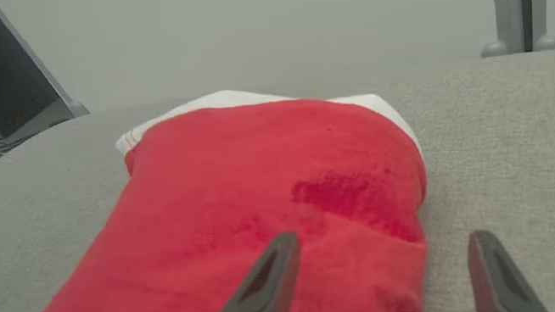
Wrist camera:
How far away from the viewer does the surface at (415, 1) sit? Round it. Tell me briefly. Maybe 60 centimeters.
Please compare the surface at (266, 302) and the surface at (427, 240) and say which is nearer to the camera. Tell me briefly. I'd say the surface at (266, 302).
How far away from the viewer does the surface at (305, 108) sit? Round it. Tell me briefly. About 16 centimeters.
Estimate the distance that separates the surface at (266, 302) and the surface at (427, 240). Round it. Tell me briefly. About 10 centimeters.
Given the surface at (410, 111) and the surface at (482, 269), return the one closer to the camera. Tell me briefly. Should be the surface at (482, 269).
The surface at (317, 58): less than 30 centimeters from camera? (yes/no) No.
